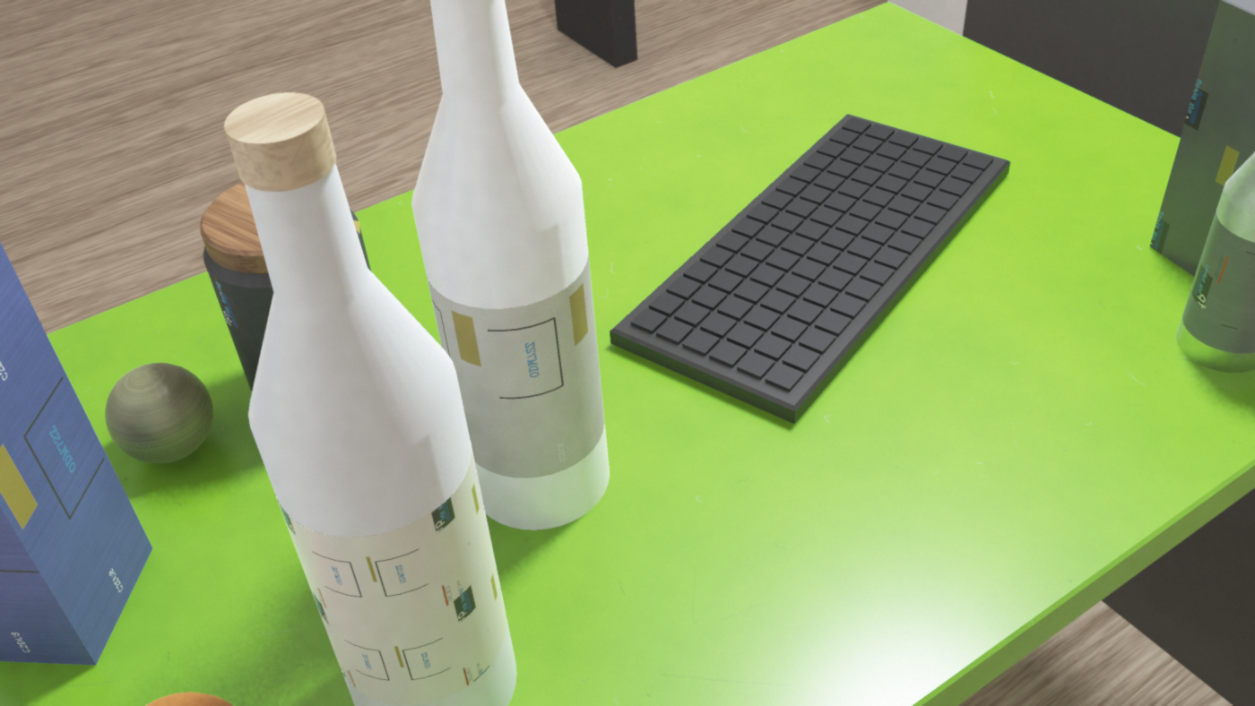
Which sits further from the lens, the ball seen at 159,413 or the keyboard seen at 811,264? -> the keyboard
depth from camera for the bottle seen at 366,438
(Unit: cm) -> 40.6cm
Figure out the depth difference between pixel 509,4 and the closer pixel 437,9
(Unit: cm) -> 215.2cm
Which of pixel 444,622 and pixel 125,529 is at the front, depth-wise? -> pixel 444,622
Depth estimate for pixel 755,53, please. (Unit: cm) -> 237.9cm
